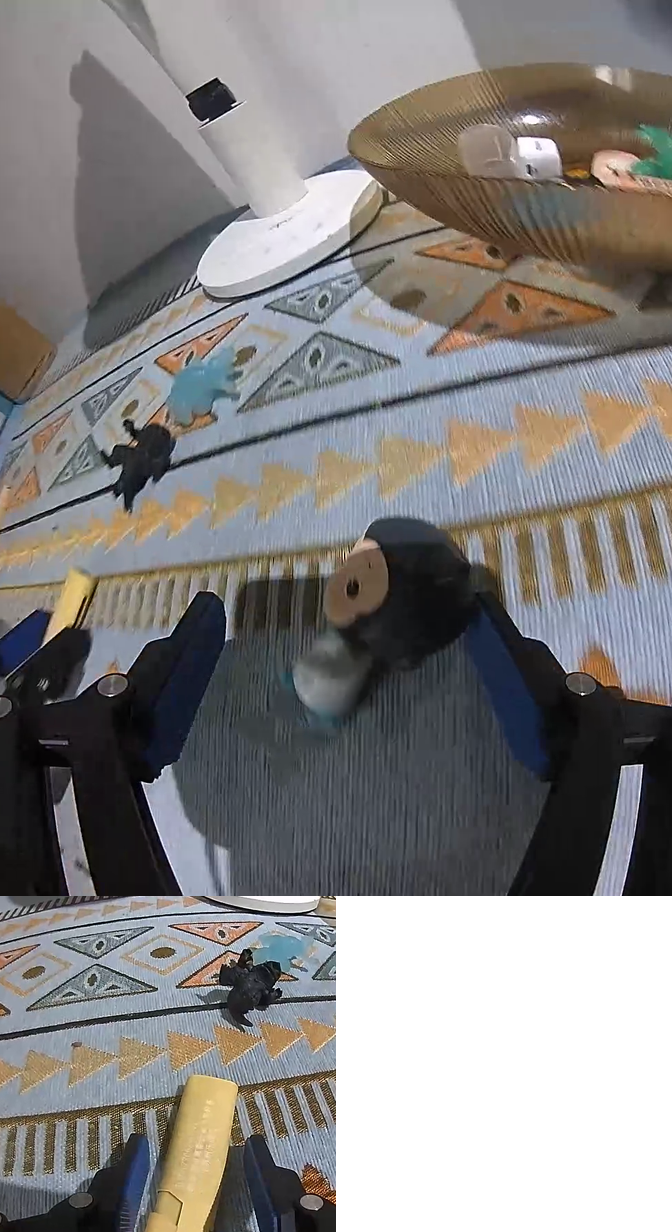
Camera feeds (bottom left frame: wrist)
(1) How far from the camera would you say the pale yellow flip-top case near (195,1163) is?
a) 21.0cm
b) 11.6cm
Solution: b
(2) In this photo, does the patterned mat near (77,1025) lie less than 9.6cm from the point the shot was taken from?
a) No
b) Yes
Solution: a
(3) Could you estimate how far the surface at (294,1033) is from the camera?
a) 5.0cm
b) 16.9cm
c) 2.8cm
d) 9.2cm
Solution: b
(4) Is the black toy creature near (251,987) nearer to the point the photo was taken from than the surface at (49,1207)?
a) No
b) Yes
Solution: a
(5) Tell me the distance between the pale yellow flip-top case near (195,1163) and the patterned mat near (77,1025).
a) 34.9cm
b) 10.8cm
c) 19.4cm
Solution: b
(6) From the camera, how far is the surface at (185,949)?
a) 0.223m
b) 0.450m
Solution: a
